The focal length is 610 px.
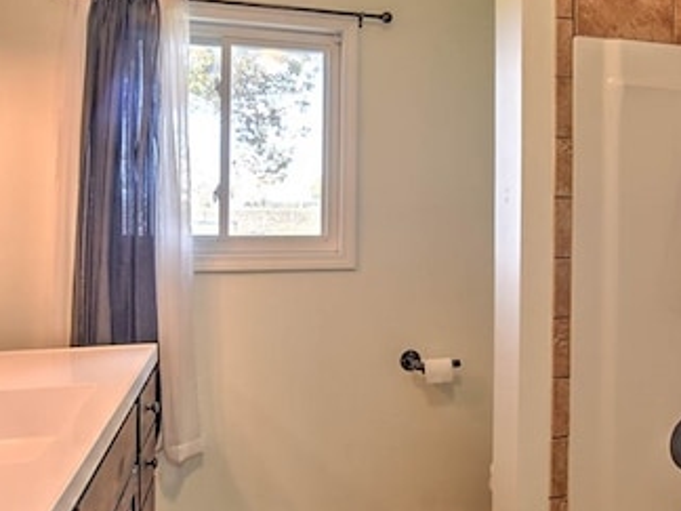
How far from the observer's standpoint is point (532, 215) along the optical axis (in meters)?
1.46

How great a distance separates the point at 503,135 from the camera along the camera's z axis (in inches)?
60.4

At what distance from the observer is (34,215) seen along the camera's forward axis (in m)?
2.19

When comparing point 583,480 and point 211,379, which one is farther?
point 211,379

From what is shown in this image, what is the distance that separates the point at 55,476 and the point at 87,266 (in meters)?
1.11

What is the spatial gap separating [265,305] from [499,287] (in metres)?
1.04

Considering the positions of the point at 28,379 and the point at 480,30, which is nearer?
the point at 28,379

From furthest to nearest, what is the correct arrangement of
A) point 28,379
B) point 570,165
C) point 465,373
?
point 465,373
point 28,379
point 570,165

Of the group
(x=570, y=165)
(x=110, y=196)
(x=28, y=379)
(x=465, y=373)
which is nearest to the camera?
(x=570, y=165)

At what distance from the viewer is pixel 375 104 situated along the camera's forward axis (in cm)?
234

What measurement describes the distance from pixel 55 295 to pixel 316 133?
1055 millimetres

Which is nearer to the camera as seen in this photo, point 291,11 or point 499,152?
point 499,152

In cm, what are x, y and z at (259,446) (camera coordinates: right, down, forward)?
(-29, 71, 240)

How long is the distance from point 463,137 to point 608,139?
3.30 feet

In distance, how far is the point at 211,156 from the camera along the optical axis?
2321 mm

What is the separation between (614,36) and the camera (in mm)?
1453

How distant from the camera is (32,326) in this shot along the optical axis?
2.21 metres

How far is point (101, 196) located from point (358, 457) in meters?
1.36

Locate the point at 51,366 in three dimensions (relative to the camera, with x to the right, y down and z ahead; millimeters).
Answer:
(-794, 301, 1850)

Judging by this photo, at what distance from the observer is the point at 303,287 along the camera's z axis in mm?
2368

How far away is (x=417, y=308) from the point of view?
2.44m

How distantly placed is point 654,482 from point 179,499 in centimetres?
164

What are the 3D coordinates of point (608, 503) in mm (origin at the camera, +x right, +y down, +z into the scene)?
(688, 628, 1527)
